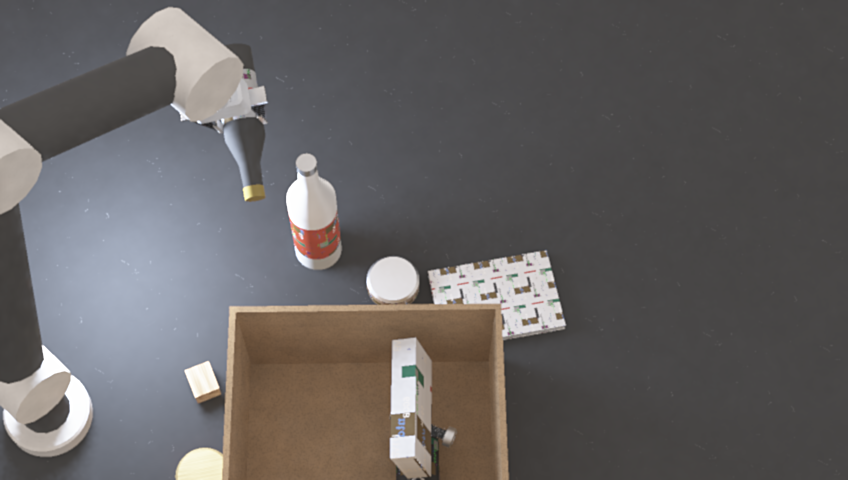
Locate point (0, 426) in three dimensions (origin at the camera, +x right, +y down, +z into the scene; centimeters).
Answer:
(-66.7, 29.4, 227.8)

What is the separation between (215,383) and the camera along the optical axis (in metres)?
2.280

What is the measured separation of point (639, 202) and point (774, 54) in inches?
15.55

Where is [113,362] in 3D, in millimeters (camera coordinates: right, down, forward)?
(-499, 197, 2325)

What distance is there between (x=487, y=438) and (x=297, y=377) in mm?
318

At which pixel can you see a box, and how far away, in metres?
(411, 408), 2.103 metres

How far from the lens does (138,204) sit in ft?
8.029

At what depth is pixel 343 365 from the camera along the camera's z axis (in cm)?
232.1

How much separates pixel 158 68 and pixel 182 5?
86.9 centimetres

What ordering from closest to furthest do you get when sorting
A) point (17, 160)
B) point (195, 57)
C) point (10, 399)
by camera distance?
point (17, 160) < point (195, 57) < point (10, 399)

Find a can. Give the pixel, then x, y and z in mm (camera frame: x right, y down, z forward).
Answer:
(393, 281), at (-50, 67, 2350)

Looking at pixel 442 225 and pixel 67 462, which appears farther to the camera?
pixel 442 225

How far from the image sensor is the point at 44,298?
7.783ft

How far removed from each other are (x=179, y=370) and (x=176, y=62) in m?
0.679

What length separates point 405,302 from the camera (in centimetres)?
234.7

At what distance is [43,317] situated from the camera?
2358mm

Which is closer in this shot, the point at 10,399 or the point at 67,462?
the point at 10,399

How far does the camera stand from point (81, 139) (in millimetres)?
1729

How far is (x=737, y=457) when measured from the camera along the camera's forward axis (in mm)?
2261
